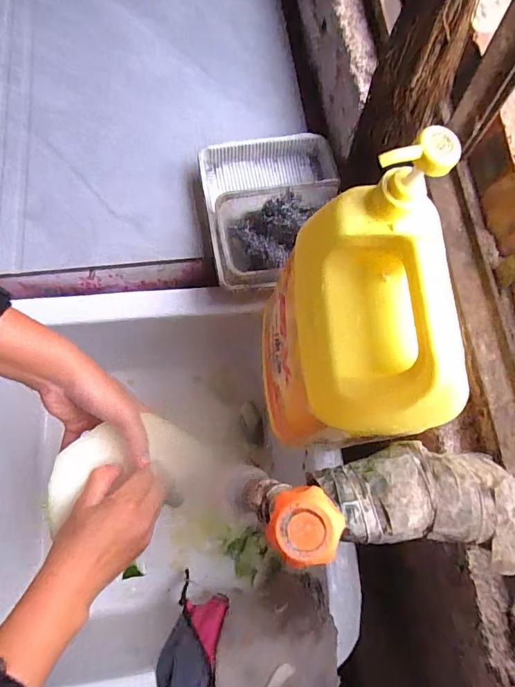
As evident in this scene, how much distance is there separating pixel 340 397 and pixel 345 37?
0.50 metres

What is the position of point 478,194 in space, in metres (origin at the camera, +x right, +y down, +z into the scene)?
(0.222, -0.150, 0.447)

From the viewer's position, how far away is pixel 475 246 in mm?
430

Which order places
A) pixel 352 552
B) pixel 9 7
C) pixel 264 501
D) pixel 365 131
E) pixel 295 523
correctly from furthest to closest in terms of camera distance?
pixel 9 7 → pixel 352 552 → pixel 365 131 → pixel 264 501 → pixel 295 523

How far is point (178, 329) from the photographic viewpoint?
0.64 meters

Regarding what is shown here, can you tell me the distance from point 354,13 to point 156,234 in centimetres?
37.5

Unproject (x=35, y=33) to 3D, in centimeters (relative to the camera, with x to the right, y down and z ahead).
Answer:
(-33.9, -47.4, 68.0)

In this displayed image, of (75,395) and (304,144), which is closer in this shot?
(75,395)

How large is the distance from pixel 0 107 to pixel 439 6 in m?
0.60

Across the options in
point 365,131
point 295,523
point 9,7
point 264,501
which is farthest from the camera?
point 9,7

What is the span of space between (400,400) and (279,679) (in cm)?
34.1

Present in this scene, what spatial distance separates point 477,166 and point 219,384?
1.461 feet

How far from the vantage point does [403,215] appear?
32.5 cm

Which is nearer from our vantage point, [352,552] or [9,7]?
[352,552]

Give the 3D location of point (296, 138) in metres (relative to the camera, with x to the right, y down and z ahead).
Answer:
(0.053, -0.278, 0.604)

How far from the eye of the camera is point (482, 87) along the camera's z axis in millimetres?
377

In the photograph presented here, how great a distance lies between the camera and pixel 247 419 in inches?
28.18

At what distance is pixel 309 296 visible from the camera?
0.35 metres

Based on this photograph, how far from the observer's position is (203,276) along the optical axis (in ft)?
1.95

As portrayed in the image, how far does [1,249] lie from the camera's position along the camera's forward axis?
1.874 feet

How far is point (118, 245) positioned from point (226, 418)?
0.32 m

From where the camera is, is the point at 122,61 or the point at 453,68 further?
the point at 122,61

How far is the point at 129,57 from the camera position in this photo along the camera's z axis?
0.71 metres
